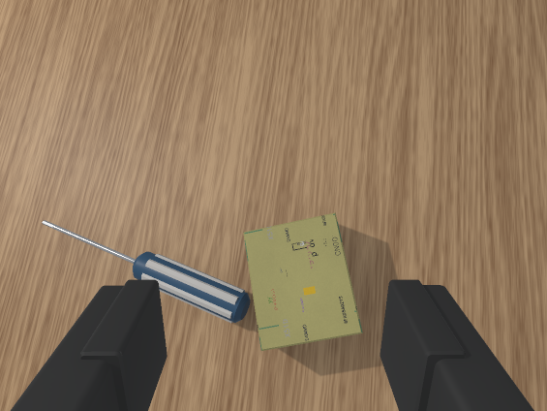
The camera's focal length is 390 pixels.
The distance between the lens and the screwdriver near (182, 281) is 240 millimetres.
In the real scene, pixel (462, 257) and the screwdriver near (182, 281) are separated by 170 millimetres, point to point.
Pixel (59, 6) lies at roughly 341 millimetres from the camera.
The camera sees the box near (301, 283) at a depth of 214 millimetres.
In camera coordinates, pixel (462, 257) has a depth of 232 millimetres.
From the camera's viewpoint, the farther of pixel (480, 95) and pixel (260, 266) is pixel (480, 95).
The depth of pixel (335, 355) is 232 millimetres.
